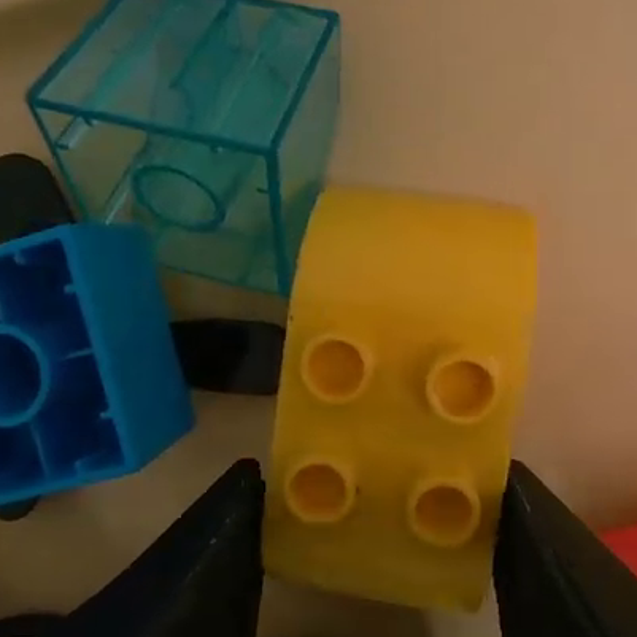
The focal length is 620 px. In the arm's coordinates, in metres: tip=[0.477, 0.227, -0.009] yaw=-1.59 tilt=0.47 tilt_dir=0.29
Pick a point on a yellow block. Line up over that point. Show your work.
Yellow block: pixel (407, 266)
Going straight down, the gripper lands at: (375, 494)
Gap right in the image ≈ 0.006 m
Gap up in the image ≈ 0.035 m
Image right, in the arm's axes = (cos(yaw), sin(yaw)) = (cos(-1.59), sin(-1.59)) = (-0.019, -1.000)
Image up, in the arm's axes = (-sin(yaw), cos(yaw)) = (1.000, -0.019)
Move = gap right * image right + gap up * image up = 0.006 * (-0.019, -1.000) + 0.035 * (1.000, -0.019) = (0.035, -0.007) m
Goal = tip + move = (0.477, 0.227) + (0.035, -0.007) = (0.512, 0.220) m
Distance to move = sqrt(0.035^2 + (-0.007)^2) = 0.036 m
Lined up already (within 0.02 m)? 0.036 >= 0.02, so no
